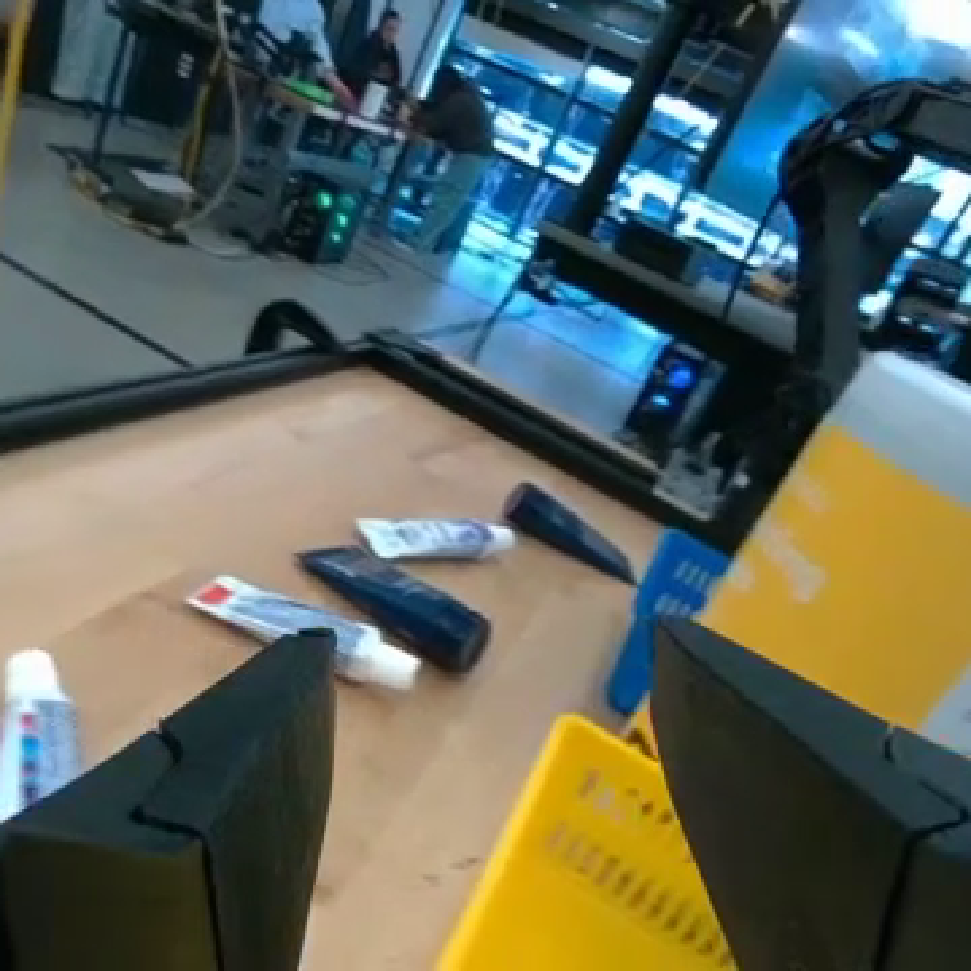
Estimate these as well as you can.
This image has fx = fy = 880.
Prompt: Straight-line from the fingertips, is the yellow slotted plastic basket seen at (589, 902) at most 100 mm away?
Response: no

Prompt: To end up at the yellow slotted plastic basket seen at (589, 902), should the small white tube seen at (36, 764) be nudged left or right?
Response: right

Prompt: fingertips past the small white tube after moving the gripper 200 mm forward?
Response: yes

